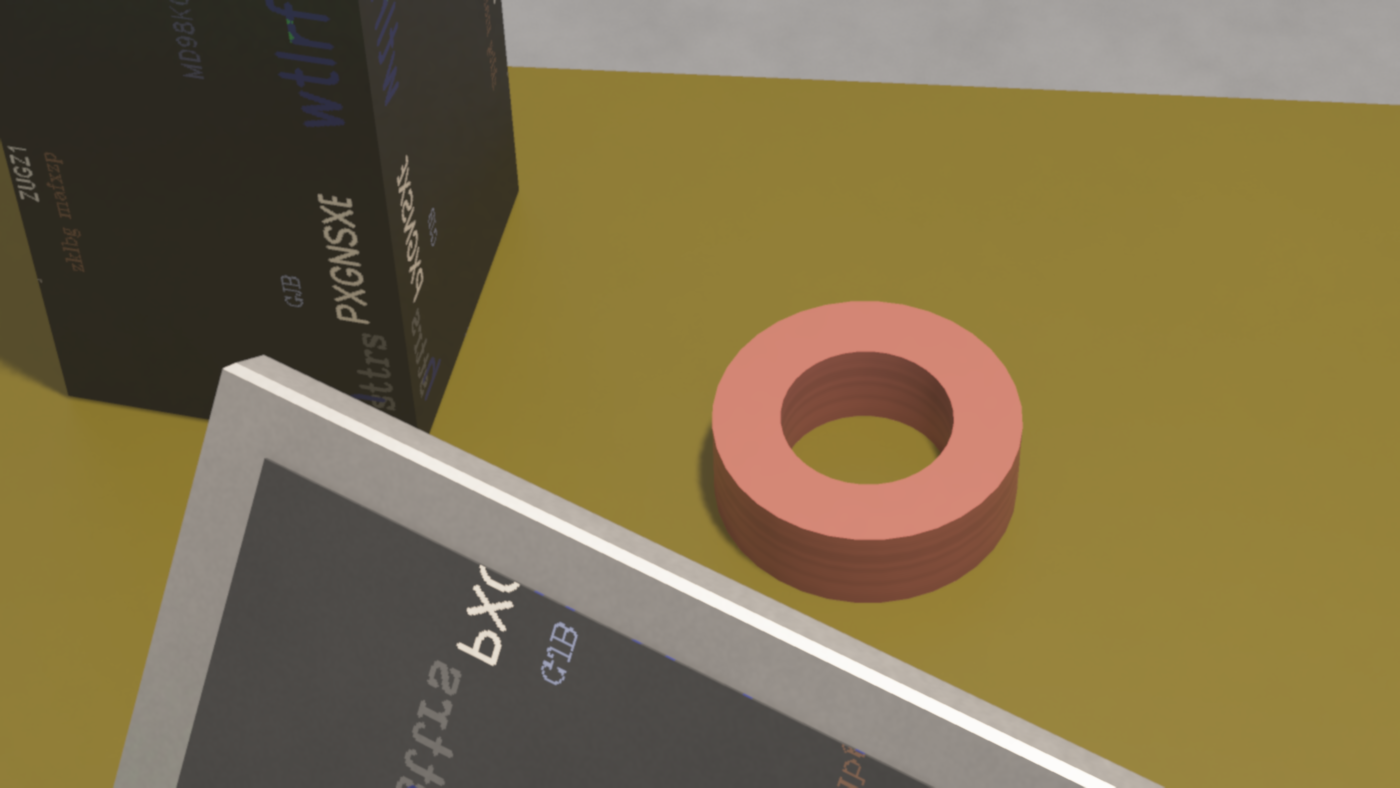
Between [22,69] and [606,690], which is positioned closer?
[606,690]

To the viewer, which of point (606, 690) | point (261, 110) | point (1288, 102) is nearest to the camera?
point (606, 690)

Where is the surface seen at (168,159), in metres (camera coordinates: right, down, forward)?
(-0.093, -0.041, 0.570)

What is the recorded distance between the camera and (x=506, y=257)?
653 mm

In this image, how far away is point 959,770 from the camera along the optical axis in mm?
359

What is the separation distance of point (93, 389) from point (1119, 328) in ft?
0.66

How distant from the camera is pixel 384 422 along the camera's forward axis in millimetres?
390

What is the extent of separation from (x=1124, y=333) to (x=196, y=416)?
7.12 inches

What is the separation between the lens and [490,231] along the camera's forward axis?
64.5cm

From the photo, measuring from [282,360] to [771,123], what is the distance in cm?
12.6

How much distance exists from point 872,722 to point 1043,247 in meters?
0.30

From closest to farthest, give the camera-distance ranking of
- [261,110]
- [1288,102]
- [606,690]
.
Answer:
[606,690], [261,110], [1288,102]

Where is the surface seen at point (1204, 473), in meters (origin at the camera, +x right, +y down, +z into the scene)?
(0.095, 0.015, 0.613)

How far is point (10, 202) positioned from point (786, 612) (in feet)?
1.11

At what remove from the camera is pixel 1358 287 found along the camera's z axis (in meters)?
0.64

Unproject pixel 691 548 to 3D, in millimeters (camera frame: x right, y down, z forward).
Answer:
(-2, 29, 604)

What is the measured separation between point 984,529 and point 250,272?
141mm

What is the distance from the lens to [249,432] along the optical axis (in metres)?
0.39

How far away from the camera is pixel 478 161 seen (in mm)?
626

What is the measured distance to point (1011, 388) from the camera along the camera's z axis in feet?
1.98

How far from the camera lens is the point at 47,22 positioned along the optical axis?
0.55 m

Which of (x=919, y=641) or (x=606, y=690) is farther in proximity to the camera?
(x=919, y=641)
